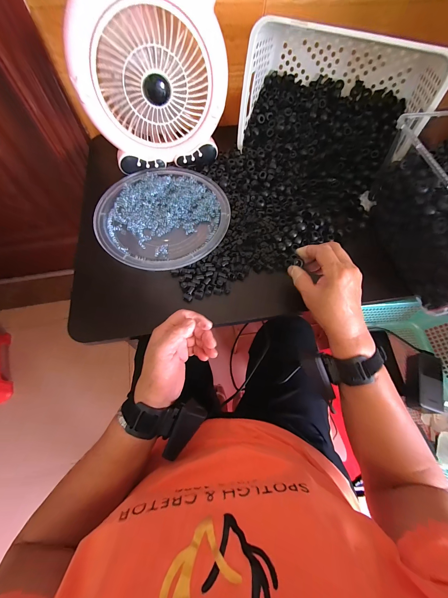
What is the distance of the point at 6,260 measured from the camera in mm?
1183

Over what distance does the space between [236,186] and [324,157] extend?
18.3 centimetres

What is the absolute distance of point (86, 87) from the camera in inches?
14.43

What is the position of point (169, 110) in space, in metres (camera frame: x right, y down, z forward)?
(-0.095, -0.329, 0.417)

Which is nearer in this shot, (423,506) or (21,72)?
(423,506)

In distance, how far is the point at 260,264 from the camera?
402mm

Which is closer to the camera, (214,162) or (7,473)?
(214,162)

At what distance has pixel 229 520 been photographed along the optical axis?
0.635ft

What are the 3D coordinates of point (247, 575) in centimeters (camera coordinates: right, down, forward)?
(1.6, 18.7, 16.2)

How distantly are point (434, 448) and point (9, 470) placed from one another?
4.575ft

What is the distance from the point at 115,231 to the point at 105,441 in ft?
1.069

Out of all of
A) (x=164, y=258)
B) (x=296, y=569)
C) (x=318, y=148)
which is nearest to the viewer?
(x=296, y=569)

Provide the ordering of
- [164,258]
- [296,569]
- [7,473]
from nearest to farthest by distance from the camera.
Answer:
[296,569] < [164,258] < [7,473]

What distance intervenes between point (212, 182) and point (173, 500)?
488 millimetres

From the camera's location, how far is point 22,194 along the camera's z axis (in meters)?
0.901

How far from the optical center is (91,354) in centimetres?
119.9

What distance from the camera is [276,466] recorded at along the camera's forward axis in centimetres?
26.4

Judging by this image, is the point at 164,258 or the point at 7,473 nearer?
the point at 164,258

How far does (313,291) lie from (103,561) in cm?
32.4

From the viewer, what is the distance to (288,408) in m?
0.464

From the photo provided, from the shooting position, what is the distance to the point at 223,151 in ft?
1.710

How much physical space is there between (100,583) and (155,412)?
13.0 centimetres

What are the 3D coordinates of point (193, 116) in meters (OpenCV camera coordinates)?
(-0.056, -0.340, 0.446)
